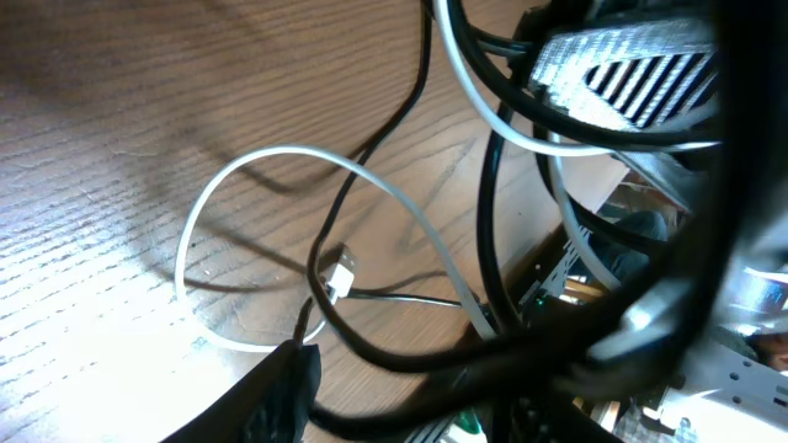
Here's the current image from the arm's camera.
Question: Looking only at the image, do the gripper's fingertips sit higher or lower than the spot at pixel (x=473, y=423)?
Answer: Higher

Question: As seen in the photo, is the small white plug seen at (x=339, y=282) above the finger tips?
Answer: Yes

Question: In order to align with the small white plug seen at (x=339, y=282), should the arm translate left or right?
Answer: Left

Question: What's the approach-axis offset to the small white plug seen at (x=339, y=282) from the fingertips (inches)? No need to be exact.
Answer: 5 inches

